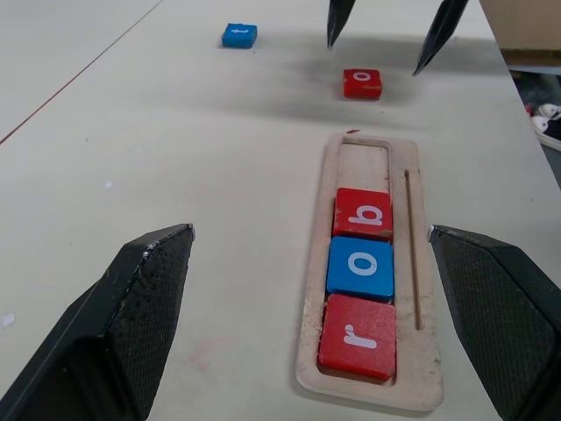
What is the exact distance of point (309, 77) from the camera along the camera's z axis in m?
0.303

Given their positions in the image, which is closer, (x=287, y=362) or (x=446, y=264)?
(x=446, y=264)

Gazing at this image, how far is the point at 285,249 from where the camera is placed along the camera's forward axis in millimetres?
184

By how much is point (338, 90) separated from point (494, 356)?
25.2 centimetres

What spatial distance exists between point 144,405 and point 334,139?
0.205 m

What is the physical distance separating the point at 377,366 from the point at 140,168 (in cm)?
18.5

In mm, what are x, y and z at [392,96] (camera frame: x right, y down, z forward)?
(90, -94, 277)

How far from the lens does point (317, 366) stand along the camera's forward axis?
14.0 cm

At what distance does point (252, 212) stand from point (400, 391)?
0.117 m

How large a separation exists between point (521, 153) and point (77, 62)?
0.388 metres

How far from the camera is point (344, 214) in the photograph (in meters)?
0.184

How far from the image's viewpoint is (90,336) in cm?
5.6

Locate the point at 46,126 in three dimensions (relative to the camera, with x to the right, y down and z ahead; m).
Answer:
(-0.180, -0.067, 0.263)

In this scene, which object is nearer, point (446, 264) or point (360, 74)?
point (446, 264)

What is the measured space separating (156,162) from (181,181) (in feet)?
0.094

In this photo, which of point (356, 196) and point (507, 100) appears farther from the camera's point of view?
point (507, 100)

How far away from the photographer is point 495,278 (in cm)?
7.3

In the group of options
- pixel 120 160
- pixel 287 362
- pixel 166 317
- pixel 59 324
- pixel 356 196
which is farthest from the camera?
pixel 120 160

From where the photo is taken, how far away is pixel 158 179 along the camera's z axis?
0.222m

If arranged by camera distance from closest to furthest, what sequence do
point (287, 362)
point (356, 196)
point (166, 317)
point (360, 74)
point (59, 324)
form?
1. point (59, 324)
2. point (166, 317)
3. point (287, 362)
4. point (356, 196)
5. point (360, 74)

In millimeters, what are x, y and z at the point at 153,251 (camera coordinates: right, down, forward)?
(-27, 8, 75)

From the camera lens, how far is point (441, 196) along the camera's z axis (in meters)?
0.201

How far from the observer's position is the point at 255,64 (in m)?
0.322
